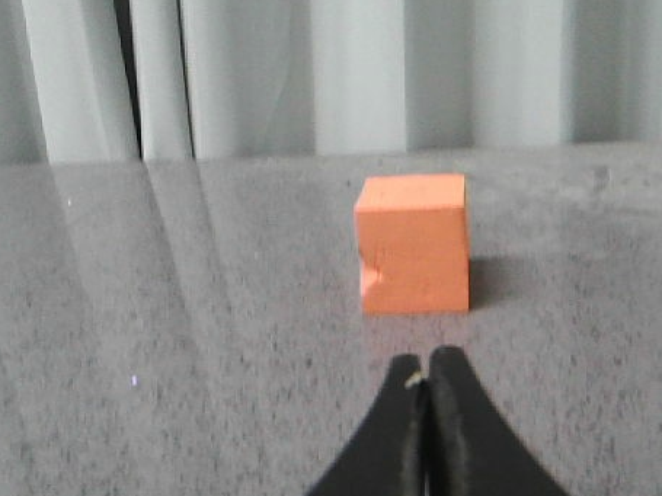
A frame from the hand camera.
Give the horizontal offset in the image from the fingertips to the orange cube. Use centimetres.
1.2 cm left
tcp to the orange cube along the approach axis, how far
Use centimetres.
25.2 cm
